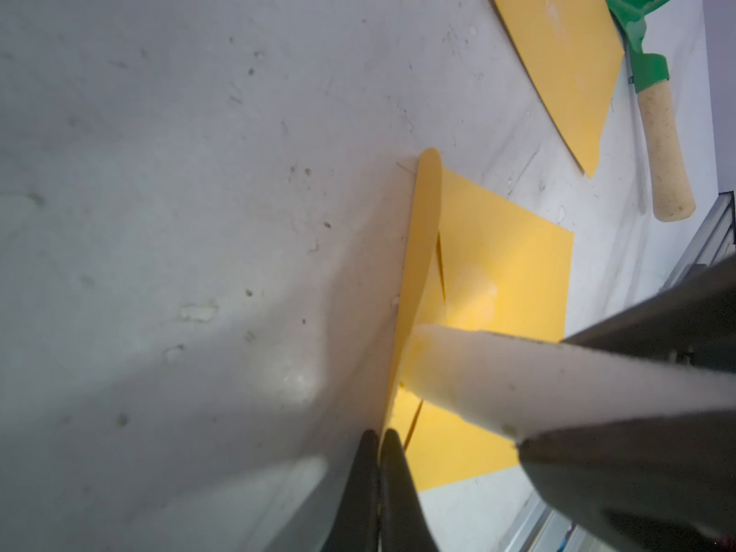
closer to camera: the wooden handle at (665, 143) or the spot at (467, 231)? The spot at (467, 231)
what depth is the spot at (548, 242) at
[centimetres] 15.2 cm
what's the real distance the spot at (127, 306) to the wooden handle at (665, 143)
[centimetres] 30.6 cm
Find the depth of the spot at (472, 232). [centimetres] 12.1 cm
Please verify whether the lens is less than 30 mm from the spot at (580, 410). No
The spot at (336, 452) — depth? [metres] 0.095 m
